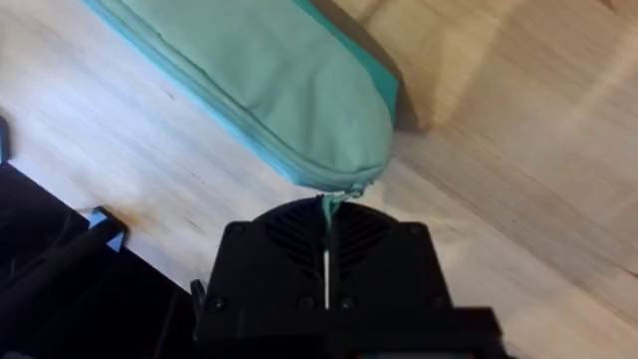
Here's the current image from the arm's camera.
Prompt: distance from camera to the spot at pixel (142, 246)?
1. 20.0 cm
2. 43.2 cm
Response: 2.

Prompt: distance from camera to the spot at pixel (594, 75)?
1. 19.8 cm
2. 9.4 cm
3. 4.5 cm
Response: 1.

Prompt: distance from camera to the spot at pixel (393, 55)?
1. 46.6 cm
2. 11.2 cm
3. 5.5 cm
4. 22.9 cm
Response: 4.

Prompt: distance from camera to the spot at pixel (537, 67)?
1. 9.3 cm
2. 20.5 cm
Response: 2.

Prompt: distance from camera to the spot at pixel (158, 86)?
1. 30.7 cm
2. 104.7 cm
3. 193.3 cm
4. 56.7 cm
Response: 1.

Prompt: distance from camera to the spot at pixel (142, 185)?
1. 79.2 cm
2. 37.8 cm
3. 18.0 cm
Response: 2.

